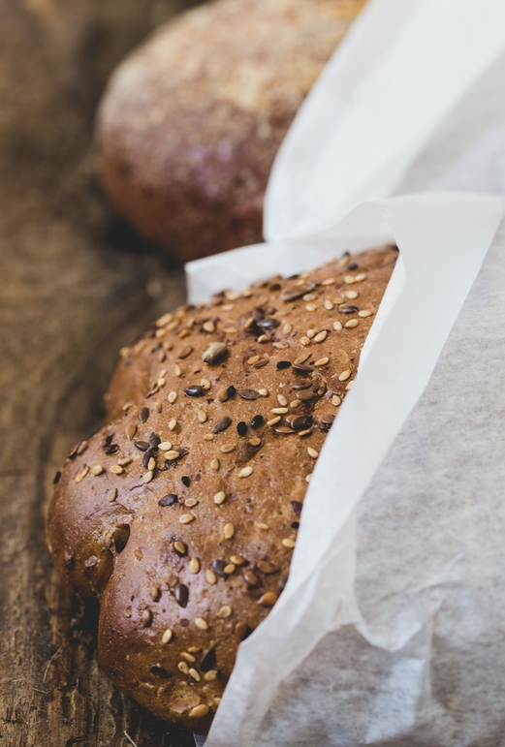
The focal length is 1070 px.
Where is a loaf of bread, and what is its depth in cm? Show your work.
Position in the image: (207, 475)
Endpoints: (114, 680), (331, 262)
Size in the image = √((331 − 114)² + (680 − 262)²) = 471 px
Real size ≈ 11.5 cm
Depth = focal length × real size ÷ size in the image = 1070 × 11.5 ÷ 471 = 26.1 cm
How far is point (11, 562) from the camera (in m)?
0.309
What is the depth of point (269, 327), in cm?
28.1
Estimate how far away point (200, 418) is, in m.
0.264
